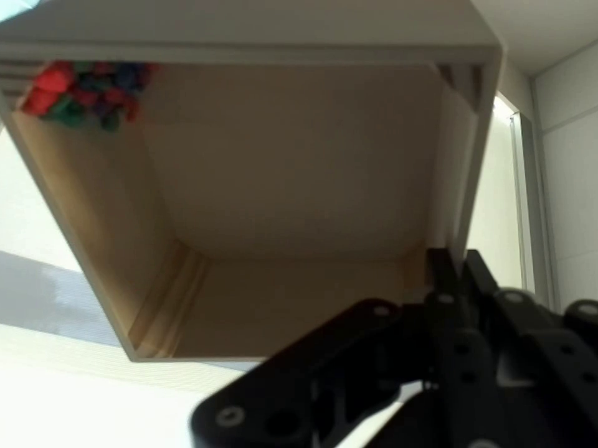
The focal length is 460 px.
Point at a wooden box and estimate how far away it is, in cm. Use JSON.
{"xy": [252, 212], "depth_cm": 22.3}
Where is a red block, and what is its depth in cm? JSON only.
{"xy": [55, 78], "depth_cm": 13.1}
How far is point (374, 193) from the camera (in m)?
0.22
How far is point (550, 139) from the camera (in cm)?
175.4
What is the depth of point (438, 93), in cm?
19.1
